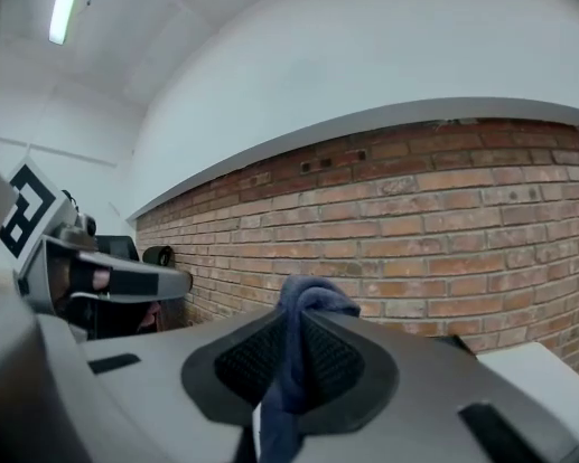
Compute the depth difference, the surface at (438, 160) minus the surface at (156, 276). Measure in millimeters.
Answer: 243 mm
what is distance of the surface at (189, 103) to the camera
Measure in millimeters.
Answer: 868 mm
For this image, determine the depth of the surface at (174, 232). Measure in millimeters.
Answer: 1088 mm
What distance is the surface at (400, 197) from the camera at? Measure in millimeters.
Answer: 419 mm
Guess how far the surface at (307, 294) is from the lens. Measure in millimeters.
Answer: 111 mm
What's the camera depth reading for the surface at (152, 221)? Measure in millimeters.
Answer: 1378 mm
